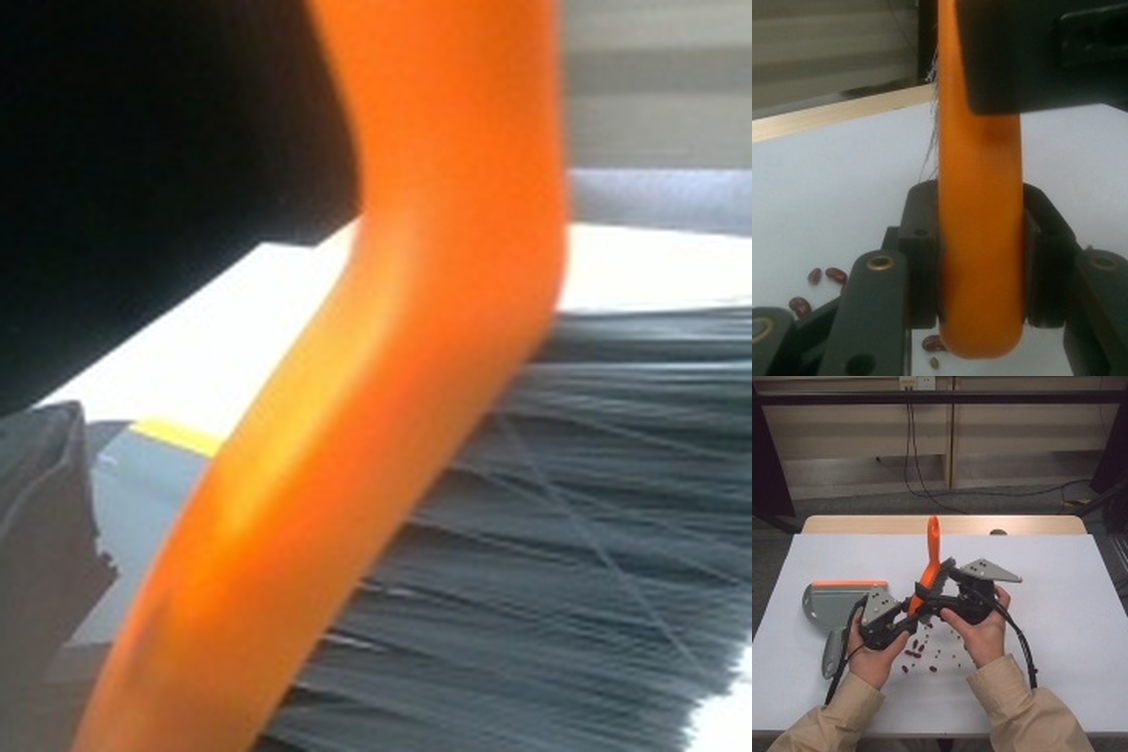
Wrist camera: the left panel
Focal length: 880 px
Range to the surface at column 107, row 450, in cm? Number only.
39.3

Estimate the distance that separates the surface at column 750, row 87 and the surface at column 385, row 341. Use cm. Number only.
144.5

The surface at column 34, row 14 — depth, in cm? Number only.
92.9

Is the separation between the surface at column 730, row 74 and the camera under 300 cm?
yes

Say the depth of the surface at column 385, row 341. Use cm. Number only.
8.1

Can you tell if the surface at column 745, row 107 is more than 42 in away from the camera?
yes

